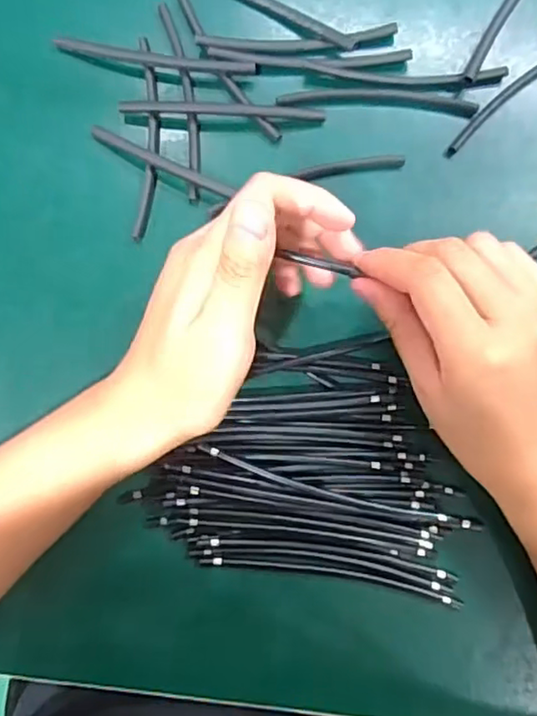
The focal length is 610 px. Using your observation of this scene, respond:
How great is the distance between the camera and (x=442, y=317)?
0.26 meters

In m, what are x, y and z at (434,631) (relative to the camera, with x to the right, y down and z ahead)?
(0.090, 0.147, 0.334)

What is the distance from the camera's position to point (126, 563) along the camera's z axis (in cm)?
33.2

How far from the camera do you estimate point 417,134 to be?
0.35m

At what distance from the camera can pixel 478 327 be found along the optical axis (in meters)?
0.25

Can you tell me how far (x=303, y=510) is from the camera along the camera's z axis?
32.5 centimetres

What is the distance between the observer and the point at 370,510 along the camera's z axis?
0.32 metres

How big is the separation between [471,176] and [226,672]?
0.31 meters

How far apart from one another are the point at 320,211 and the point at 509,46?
0.18 m

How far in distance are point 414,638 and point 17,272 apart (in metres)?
0.29

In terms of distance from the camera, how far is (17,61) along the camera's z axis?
34.2cm

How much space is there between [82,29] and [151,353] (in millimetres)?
209

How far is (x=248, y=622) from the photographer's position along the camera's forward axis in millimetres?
332

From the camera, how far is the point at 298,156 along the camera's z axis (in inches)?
13.68

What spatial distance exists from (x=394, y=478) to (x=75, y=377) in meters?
0.18

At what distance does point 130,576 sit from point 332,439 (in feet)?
0.43

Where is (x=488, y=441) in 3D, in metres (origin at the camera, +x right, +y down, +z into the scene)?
(0.100, 0.038, 0.279)

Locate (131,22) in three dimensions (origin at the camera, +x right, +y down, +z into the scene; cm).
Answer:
(-7.8, -19.2, 34.8)
